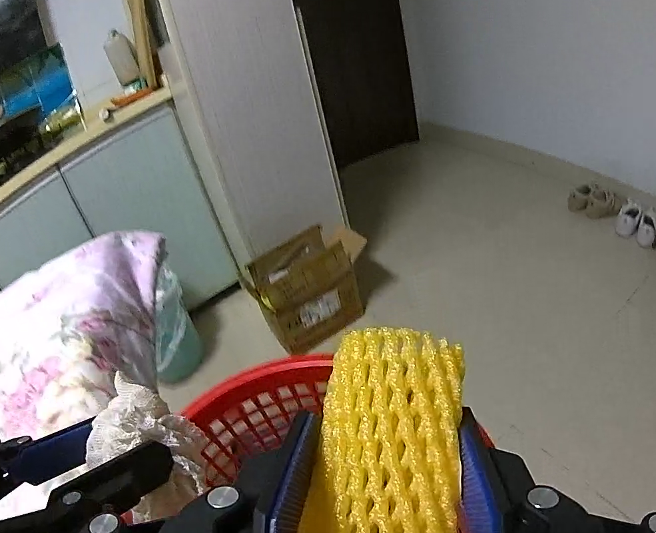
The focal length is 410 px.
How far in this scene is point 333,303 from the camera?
1.140m

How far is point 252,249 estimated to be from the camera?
1.136 m

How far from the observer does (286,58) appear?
0.943 metres

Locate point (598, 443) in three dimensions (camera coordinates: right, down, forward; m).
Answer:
(0.594, 0.380, 0.700)

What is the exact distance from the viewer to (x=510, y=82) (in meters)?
1.656

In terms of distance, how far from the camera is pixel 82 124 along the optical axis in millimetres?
1249

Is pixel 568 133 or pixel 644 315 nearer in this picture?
pixel 644 315

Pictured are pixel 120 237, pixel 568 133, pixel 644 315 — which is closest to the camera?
pixel 120 237

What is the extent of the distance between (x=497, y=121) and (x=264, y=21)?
4.600 feet

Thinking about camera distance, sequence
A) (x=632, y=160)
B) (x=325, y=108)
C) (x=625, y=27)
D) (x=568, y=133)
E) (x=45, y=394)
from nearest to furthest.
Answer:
(x=45, y=394), (x=625, y=27), (x=632, y=160), (x=568, y=133), (x=325, y=108)

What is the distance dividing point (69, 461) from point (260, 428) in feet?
0.430

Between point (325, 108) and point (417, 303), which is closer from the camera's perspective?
point (417, 303)

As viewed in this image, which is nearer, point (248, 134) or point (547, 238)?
point (248, 134)

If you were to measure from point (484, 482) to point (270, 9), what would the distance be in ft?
3.460

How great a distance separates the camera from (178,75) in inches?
35.41

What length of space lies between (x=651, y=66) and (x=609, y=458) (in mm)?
1355

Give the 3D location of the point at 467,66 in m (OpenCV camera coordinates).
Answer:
(0.659, -1.033, 1.811)

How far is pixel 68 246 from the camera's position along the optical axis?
106.5 centimetres

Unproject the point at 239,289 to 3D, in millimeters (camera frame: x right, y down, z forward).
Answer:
(-325, 78, 1480)

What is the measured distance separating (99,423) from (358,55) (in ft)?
7.093

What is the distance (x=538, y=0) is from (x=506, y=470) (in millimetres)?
1864

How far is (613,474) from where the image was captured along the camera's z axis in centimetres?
63.1

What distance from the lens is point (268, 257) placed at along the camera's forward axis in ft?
3.776
